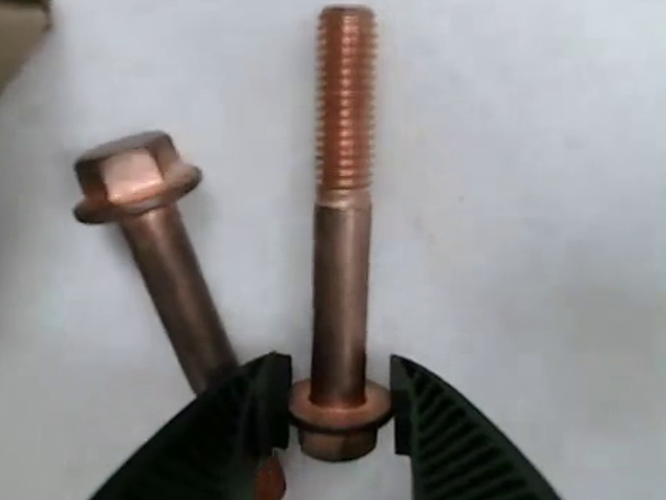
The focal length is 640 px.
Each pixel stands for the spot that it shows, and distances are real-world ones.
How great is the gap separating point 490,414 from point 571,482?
0.025 meters

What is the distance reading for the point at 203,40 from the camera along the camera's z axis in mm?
121

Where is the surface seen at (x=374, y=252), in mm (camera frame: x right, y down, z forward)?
(8, 0, 130)

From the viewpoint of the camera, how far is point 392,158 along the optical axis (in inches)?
4.89

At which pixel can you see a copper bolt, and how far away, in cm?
(342, 227), 11.9 cm

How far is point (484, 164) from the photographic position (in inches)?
4.84

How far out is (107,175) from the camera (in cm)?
11.8

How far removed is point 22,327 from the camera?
0.141 m

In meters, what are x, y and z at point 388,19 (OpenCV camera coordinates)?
(0.010, -0.041, 0.118)

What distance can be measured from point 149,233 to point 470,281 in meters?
0.064

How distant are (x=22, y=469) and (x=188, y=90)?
9.7 centimetres

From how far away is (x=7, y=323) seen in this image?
14.1cm

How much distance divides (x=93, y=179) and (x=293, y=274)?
0.042 meters

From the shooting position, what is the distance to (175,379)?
142 mm

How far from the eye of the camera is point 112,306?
0.138m
